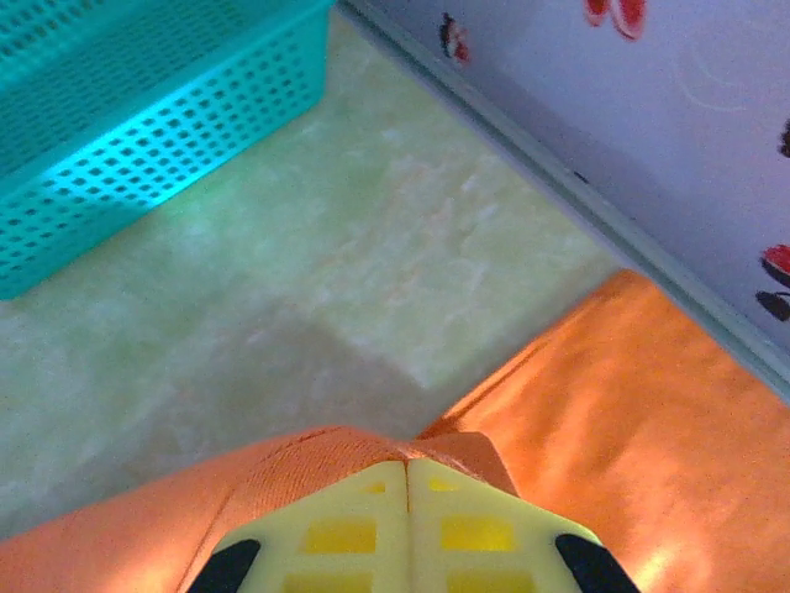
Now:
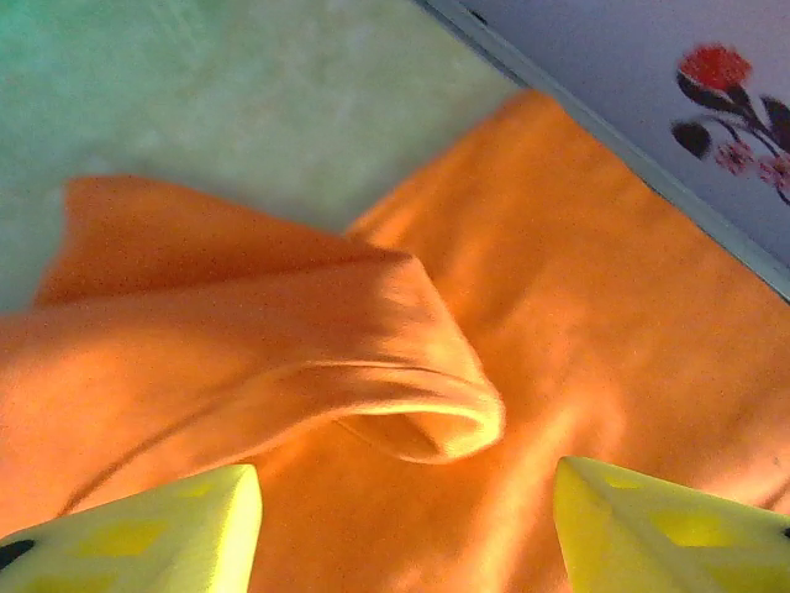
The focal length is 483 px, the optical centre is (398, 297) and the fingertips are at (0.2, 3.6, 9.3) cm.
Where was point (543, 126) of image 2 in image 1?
[642, 303]
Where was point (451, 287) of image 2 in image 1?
[560, 438]
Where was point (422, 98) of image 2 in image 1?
[540, 269]
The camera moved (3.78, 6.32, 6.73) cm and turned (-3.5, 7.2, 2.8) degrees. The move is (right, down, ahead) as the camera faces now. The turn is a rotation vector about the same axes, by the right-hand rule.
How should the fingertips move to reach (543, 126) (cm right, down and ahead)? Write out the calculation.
In image 1: (642, 303)
Lens distortion: small
With the camera's turn undone = (642, 303) rotated by (3.5, -7.2, -2.8) degrees = (570, 264)
Parallax in y = 264 − 126 = 138 px
Pixels from centre = 264 − 297 = -33 px
Depth = (focal length × move down − pixels from centre × move ahead) / parallax = (483 × 6.32 − (-33) × 6.73) / 138 = (3052.56 − (-222.09)) / 138 = 3274.65 / 138 = 23.7 cm
Right of the camera = (x − centre x) × depth / focal length = (543 − 398) × 23.7 / 483 = 7.1 cm
Down from the camera = (y − centre y) × depth / focal length = (126 − 297) × 23.7 / 483 = -8.4 cm
From the fingertips = (right, down, depth) − fingertips = (7.1, -8.4, 23.7) − (0.2, 3.6, 9.3) = (6.9, -12.0, 14.4) cm
Would the fingertips close on that exact spot? no
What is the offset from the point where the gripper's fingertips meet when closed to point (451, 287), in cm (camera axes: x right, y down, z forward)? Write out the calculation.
In image 1: (560, 438)
Lens distortion: small
With the camera's turn undone = (560, 438) rotated by (3.5, -7.2, -2.8) degrees = (499, 396)
Parallax in y = 396 − 287 = 109 px
Pixels from centre = 396 − 297 = 99 px
Depth = (focal length × move down − pixels from centre × move ahead) / parallax = (483 × 6.32 − 99 × 6.73) / 109 = (3052.56 − 666.27) / 109 = 2386.29 / 109 = 21.9 cm
Right of the camera = (x − centre x) × depth / focal length = (451 − 398) × 21.9 / 483 = 2.4 cm
Down from the camera = (y − centre y) × depth / focal length = (287 − 297) × 21.9 / 483 = -0.5 cm
From the fingertips = (right, down, depth) − fingertips = (2.4, -0.5, 21.9) − (0.2, 3.6, 9.3) = (2.2, -4.1, 12.6) cm
Would the fingertips close on that exact spot? no
